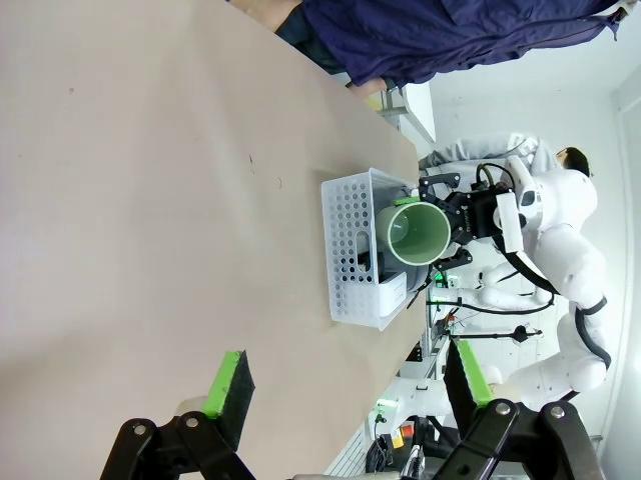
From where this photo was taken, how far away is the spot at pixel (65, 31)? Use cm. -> 15.8cm
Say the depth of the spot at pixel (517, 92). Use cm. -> 299.4cm
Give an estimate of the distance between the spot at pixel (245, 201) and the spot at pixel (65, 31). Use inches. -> 9.0in
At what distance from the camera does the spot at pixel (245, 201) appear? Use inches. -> 13.5in
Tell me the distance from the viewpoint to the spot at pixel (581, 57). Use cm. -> 214.0cm
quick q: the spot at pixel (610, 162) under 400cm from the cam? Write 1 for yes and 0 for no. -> 1
